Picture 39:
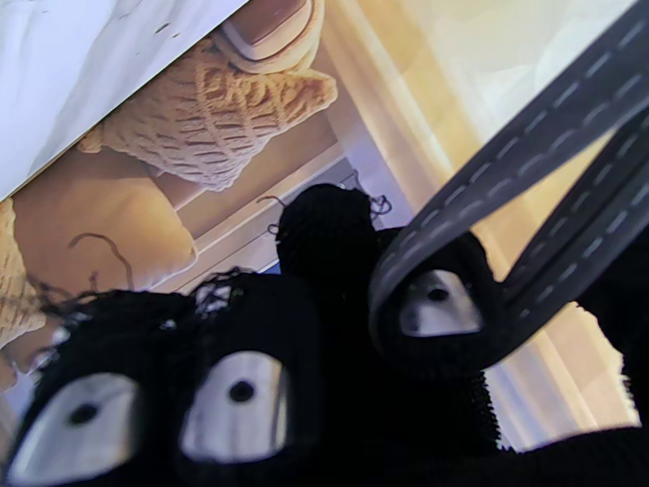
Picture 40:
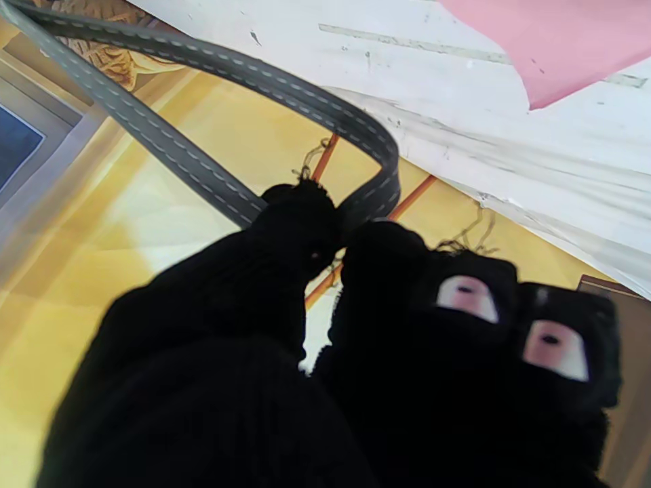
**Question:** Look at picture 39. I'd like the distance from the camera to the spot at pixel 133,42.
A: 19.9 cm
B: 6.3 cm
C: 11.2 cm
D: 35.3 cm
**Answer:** D

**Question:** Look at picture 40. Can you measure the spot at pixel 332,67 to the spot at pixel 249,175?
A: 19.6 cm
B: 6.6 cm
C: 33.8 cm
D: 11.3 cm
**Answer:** A

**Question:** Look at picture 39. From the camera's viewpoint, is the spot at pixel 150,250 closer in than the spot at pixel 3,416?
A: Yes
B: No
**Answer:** A

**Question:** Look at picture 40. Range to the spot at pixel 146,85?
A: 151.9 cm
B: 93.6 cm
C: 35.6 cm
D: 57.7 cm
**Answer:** D

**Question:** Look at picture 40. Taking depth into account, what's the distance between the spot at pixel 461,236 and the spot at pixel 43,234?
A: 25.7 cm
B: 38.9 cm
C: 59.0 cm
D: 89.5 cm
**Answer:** C

